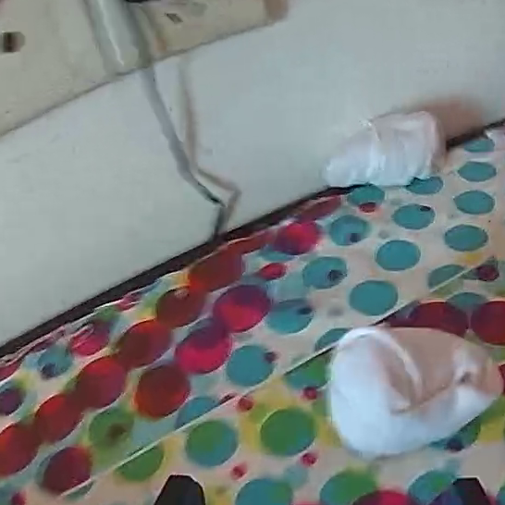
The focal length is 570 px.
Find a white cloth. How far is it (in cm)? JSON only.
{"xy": [405, 387], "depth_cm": 20.0}
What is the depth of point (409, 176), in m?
0.339
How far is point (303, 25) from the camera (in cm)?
28.6
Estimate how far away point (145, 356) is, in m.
0.286
